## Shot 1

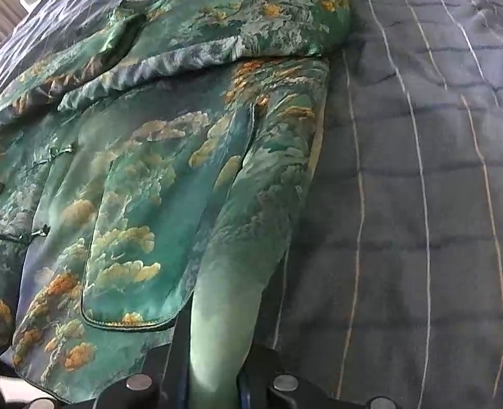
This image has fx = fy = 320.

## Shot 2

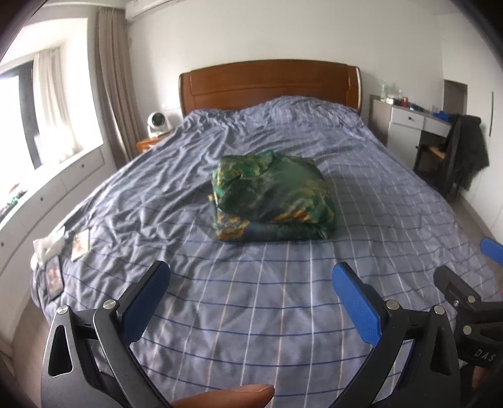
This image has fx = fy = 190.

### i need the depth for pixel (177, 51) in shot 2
1.493 m

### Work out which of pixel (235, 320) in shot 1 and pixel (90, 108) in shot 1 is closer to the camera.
pixel (235, 320) in shot 1

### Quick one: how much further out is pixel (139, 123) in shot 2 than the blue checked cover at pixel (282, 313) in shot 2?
1.751 m

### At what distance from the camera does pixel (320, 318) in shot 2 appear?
0.202 m

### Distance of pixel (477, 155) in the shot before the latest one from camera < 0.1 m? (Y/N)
N

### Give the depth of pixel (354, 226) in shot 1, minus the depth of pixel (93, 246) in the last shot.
-0.164 m

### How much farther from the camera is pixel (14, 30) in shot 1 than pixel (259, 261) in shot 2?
0.665 m

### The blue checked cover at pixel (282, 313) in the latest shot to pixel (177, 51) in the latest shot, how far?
2.402 m

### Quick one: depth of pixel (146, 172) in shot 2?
0.702 m

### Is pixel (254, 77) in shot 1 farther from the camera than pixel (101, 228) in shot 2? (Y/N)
N

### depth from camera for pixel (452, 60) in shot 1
0.241 m

